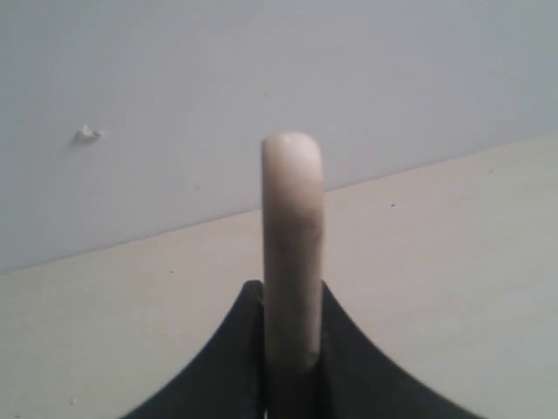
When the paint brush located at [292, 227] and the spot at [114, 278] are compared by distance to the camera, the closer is the paint brush located at [292, 227].
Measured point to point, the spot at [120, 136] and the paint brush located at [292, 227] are 0.379 m apart.
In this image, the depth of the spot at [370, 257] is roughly 0.374 m.
